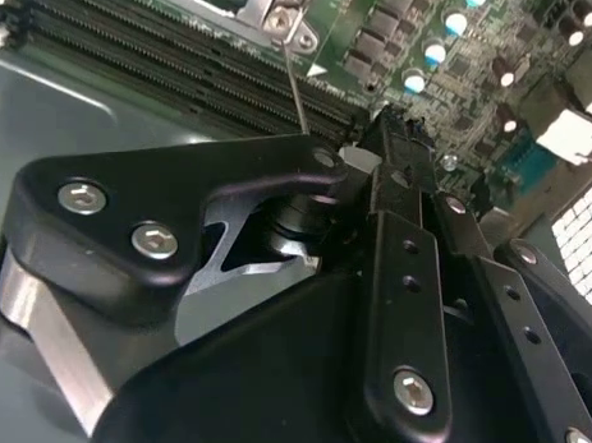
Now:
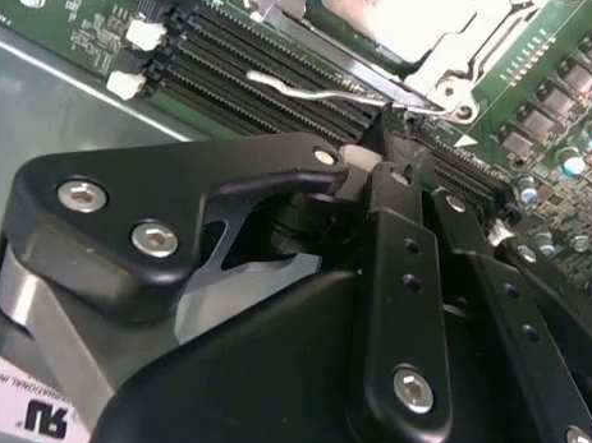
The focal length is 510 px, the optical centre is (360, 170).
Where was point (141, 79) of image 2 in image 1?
[3, 33]
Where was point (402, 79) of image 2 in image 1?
[235, 14]
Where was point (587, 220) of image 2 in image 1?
[450, 139]
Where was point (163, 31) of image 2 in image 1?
out of view
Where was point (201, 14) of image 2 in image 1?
out of view
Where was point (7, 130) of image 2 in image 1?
out of view
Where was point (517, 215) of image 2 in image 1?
hidden
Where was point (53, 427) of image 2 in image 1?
out of view
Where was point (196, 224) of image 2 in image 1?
on the gripper
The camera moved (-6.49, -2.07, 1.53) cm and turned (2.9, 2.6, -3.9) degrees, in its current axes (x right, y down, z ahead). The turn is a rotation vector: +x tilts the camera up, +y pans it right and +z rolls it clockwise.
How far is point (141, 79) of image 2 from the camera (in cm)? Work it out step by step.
Same point in image 1: (3, 33)
Lens distortion: small
Without the rotation = (3, 33) rotated by (-2.9, -2.6, 3.9) degrees = (-18, 31)
Disparity in x = -18 - 141 = -159 px
Pixels from centre = -18 - 360 = -378 px
Depth = (focal length * move right - pixels from centre * move ahead) / disparity = (510 * (-6.49) - (-378) * 1.53) / (-159) = (-3309.9 - (-578.34)) / (-159) = -2731.56 / (-159) = 17.2 cm
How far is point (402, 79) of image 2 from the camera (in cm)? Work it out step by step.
Same point in image 1: (235, 14)
Lens distortion: small
Without the rotation = (235, 14) rotated by (-2.9, -2.6, 3.9) degrees = (222, 31)
Disparity in x = 222 - 402 = -180 px
Pixels from centre = 222 - 360 = -138 px
Depth = (focal length * move right - pixels from centre * move ahead) / disparity = (510 * (-6.49) - (-138) * 1.53) / (-180) = (-3309.9 - (-211.14)) / (-180) = -3098.76 / (-180) = 17.2 cm
